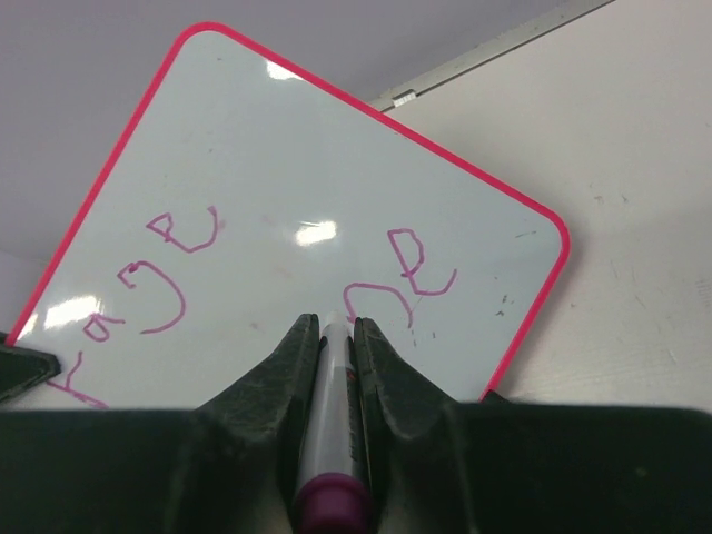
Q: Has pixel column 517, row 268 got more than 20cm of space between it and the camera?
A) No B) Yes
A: B) Yes
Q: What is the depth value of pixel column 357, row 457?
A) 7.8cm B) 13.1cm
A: A) 7.8cm
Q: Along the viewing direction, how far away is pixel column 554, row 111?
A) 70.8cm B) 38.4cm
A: B) 38.4cm
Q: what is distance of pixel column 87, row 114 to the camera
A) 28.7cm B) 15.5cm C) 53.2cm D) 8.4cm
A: C) 53.2cm
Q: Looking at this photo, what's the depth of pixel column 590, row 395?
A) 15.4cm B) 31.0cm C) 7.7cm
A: B) 31.0cm
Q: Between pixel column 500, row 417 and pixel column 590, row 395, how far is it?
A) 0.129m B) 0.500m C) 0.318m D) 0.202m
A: C) 0.318m
